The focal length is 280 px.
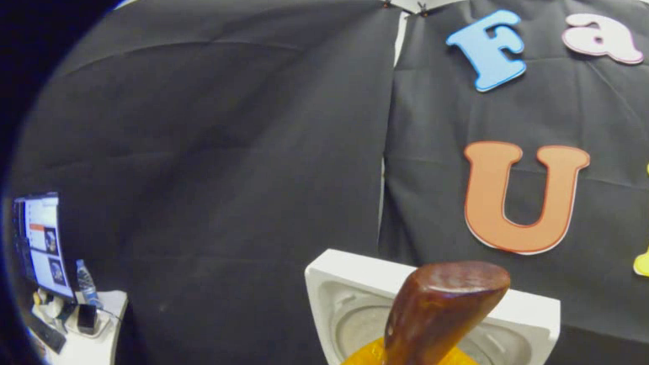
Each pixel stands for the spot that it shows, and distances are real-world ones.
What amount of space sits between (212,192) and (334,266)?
2.487 feet

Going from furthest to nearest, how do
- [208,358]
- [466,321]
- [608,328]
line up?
[208,358] > [608,328] > [466,321]

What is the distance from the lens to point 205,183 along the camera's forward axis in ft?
2.818

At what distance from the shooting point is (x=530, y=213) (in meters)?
0.490

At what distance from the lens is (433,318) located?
0.065 meters

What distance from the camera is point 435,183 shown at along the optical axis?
0.735m

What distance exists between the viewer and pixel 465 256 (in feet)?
1.994

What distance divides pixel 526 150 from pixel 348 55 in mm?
662

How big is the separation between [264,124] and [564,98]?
0.880 metres

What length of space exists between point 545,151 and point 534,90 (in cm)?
20.6

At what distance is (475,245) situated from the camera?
0.592 m

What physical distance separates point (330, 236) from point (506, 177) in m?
0.510

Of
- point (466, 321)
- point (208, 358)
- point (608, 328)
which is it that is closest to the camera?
point (466, 321)

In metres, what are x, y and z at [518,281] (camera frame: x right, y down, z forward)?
(0.448, 0.256, 0.474)

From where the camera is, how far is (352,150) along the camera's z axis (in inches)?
32.23

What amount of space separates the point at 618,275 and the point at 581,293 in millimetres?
105

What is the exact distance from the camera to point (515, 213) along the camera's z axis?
0.524 meters

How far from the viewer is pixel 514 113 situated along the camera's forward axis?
0.563 metres

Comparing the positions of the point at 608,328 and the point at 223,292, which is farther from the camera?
the point at 223,292

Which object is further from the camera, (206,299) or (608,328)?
(206,299)

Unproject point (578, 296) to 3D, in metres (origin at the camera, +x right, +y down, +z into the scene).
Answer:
(0.540, 0.265, 0.338)

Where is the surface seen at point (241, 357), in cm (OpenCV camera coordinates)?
(-36.9, 68.1, 76.8)

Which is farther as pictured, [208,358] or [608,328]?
[208,358]
